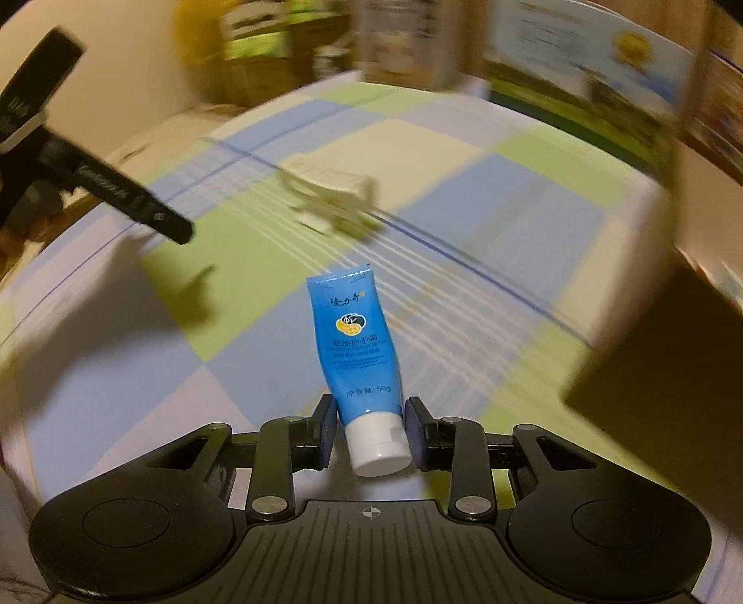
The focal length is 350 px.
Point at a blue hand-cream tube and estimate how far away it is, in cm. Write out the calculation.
Position in the image: (357, 344)
Edges: (326, 383), (398, 362)
Span in the image = √((398 − 326)² + (383 − 362)²) = 75 px
Physical span ≈ 3.3 cm
Depth = focal length × physical span / span in the image = 350 × 3.3 / 75 = 15.4 cm
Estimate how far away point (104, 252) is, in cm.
26.8
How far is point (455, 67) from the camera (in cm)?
47.3
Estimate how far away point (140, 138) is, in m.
1.166
